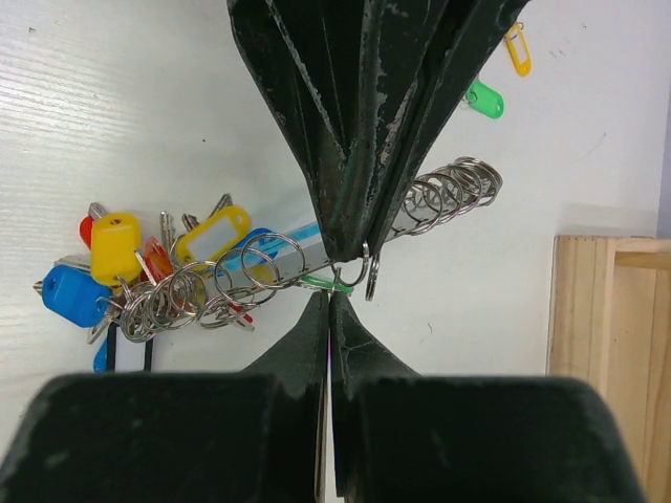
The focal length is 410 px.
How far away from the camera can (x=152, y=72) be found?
22.0 cm

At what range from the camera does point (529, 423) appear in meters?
0.032

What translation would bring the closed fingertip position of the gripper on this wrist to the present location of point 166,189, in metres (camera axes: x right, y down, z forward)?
(-0.093, -0.052, 0.078)

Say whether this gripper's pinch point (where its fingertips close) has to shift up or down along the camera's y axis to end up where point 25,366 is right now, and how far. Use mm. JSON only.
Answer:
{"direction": "down", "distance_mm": 39}

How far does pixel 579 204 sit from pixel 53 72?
0.464 metres

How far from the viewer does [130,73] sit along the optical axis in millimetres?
215

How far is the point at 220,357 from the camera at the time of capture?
249 mm

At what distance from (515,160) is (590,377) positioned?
8.51 inches

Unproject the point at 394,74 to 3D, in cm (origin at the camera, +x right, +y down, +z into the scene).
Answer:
(1.2, -3.6, 8.3)

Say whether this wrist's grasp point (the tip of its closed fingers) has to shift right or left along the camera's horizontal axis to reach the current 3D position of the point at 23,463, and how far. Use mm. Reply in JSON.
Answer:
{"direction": "left", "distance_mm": 21}

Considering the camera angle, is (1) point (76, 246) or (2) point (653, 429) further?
(2) point (653, 429)

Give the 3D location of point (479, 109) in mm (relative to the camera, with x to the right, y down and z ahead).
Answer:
(122, -121, 344)

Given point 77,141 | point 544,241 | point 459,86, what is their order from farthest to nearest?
point 544,241
point 77,141
point 459,86

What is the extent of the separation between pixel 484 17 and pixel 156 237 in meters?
0.197

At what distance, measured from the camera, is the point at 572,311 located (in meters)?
0.396

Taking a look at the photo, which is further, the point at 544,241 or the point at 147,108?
the point at 544,241

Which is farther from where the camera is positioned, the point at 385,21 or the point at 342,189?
the point at 342,189

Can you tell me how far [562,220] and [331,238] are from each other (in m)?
0.380

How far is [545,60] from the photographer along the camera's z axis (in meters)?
0.390

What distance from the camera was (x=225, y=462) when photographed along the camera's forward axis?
3.0 cm

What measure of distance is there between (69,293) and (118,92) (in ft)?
0.350

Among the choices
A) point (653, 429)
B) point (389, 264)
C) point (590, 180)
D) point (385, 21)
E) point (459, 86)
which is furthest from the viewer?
point (653, 429)

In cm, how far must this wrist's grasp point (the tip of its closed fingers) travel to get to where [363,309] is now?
15.4

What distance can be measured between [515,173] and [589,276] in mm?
121

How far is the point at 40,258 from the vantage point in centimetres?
20.0

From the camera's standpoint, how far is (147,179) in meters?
0.222

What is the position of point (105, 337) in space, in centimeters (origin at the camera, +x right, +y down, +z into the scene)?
(-12.0, 4.5, 21.2)
